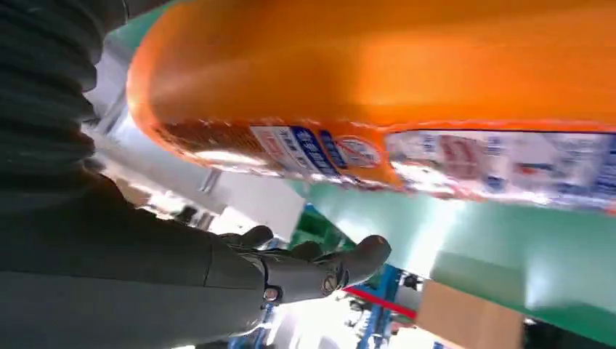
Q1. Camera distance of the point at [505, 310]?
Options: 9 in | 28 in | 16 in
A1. 28 in

